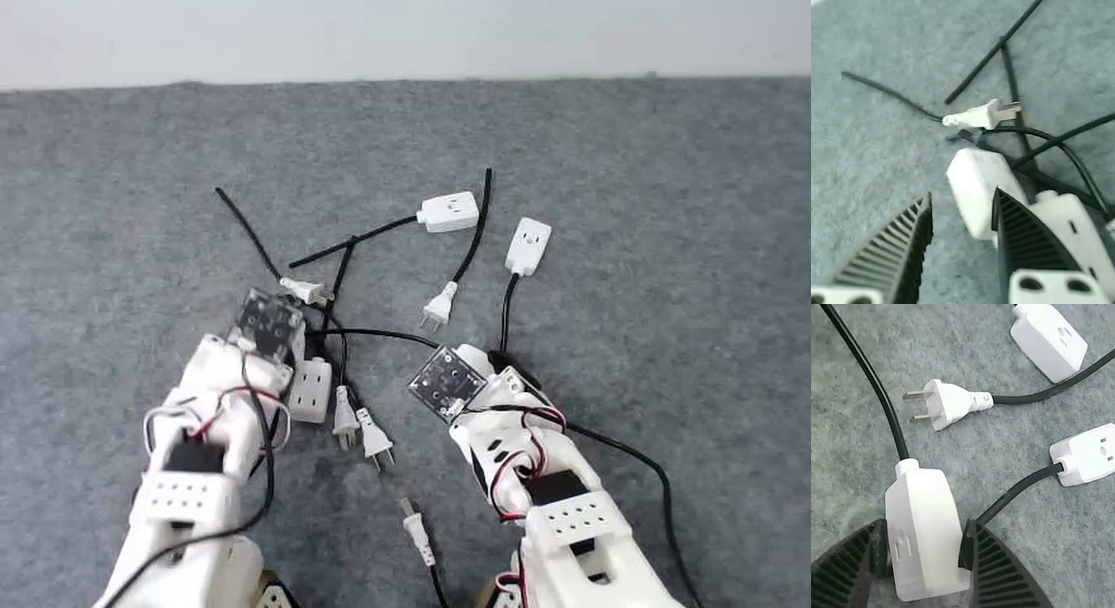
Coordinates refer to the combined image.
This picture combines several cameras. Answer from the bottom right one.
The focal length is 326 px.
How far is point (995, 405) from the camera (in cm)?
19.6
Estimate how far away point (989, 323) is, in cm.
21.2
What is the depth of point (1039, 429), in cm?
21.0
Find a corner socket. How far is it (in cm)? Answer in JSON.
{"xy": [1047, 340], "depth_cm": 20.5}
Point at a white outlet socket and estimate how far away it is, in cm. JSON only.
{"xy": [920, 495], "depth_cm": 12.7}
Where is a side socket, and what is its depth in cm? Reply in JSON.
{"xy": [1091, 455], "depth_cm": 19.7}
